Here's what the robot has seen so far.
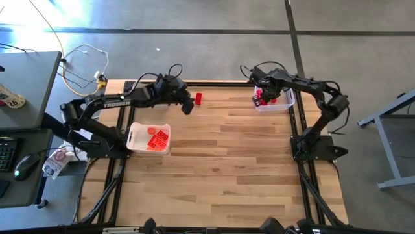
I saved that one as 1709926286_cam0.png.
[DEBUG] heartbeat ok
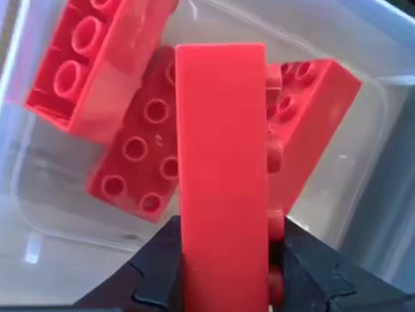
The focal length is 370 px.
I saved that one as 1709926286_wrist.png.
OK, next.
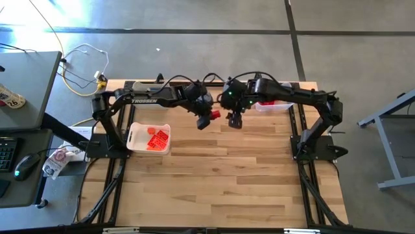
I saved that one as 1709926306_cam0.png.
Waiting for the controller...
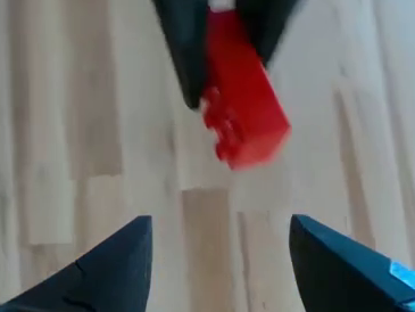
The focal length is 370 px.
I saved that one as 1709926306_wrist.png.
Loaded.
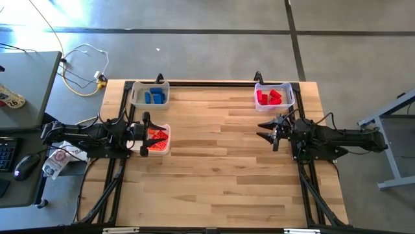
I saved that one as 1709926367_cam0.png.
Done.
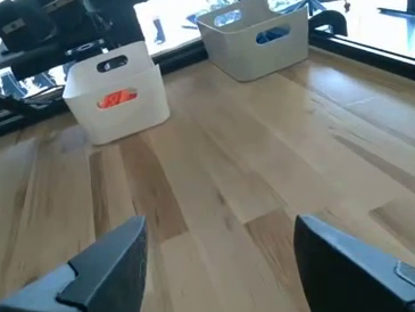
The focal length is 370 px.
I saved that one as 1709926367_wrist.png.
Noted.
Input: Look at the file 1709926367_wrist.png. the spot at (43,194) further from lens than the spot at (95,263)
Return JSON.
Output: {"result": true}
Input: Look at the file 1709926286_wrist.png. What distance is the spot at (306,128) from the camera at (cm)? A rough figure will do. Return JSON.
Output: {"result_cm": 15}
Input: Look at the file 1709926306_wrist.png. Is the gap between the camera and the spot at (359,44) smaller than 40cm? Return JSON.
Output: {"result": true}
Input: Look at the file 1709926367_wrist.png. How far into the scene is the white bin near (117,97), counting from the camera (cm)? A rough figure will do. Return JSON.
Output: {"result_cm": 49}
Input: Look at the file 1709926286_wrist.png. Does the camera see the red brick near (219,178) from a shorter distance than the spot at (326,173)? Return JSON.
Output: {"result": true}
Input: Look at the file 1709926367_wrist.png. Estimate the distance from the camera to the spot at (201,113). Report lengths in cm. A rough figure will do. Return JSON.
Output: {"result_cm": 53}
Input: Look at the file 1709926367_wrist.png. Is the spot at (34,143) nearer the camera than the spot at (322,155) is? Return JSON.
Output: {"result": false}
